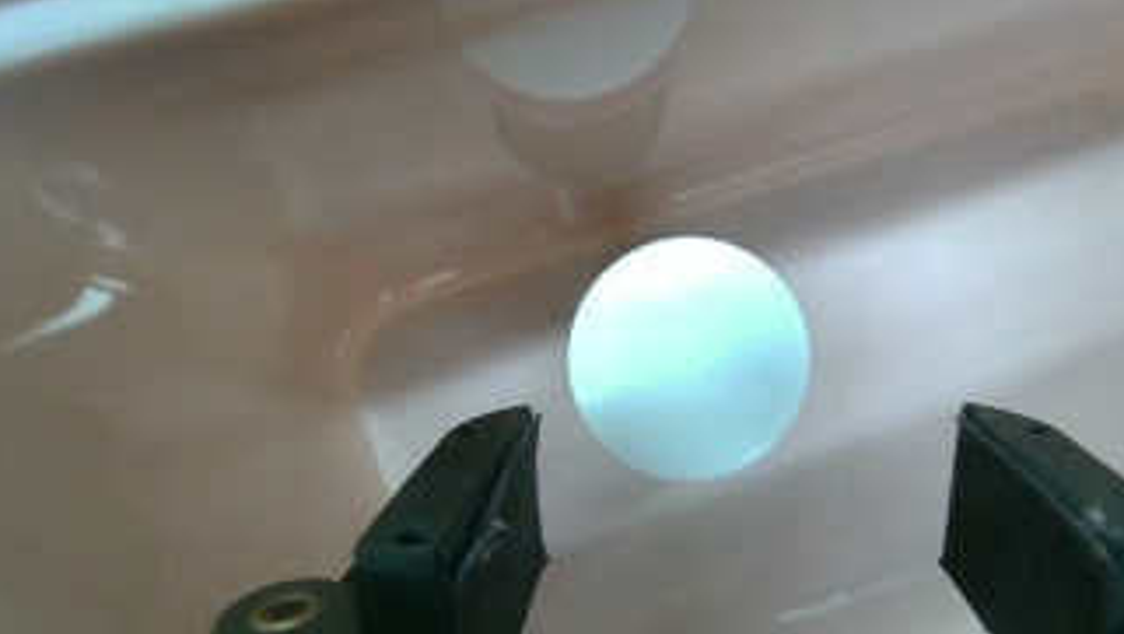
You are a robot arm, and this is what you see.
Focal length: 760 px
Prompt: To push the glossy pink box at (194, 309) off the farther of the photo's left and right edges, which side of it do I poke, left or right?
Response: Left

Prompt: If the glossy pink box at (194, 309) must leave the photo by the nearest side, which way does it travel, right or left?
Response: Left

